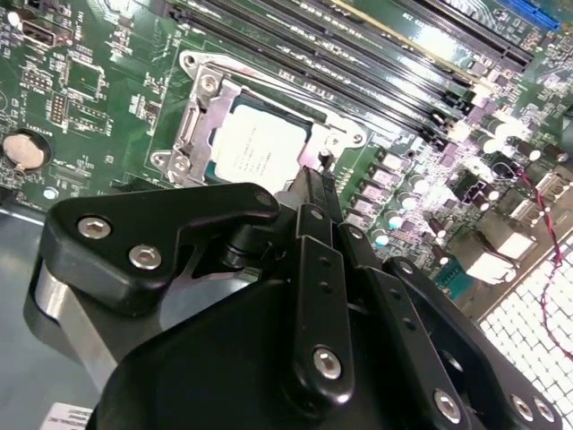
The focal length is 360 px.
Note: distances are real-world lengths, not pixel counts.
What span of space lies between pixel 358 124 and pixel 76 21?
143mm

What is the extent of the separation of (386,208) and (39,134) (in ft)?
0.65

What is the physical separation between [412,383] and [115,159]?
0.18m

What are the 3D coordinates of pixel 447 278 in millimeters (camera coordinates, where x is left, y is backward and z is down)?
(-110, -239, 44)

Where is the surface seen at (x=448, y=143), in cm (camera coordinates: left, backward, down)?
(-8.1, -17.5, -3.4)

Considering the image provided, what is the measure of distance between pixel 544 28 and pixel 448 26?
4.9cm

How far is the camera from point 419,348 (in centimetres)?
7.6

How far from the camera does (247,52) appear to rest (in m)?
0.17

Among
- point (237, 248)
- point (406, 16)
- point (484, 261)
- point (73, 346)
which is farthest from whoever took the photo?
point (484, 261)

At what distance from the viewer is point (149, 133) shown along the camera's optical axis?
18.8cm

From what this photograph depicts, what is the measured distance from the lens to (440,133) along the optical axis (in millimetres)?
180

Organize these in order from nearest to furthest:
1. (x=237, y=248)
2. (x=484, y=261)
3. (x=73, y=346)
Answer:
(x=73, y=346), (x=237, y=248), (x=484, y=261)

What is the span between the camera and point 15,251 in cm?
18.7

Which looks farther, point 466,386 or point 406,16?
point 406,16

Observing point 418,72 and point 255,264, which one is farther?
point 418,72

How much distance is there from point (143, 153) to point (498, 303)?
0.22 m

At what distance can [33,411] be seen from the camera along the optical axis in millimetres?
134

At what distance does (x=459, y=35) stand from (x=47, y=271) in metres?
0.18

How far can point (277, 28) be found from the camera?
0.530 ft

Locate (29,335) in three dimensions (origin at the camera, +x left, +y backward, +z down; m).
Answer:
(0.114, -0.156, 0.055)

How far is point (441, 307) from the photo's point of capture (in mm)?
103

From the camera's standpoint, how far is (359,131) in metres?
0.19
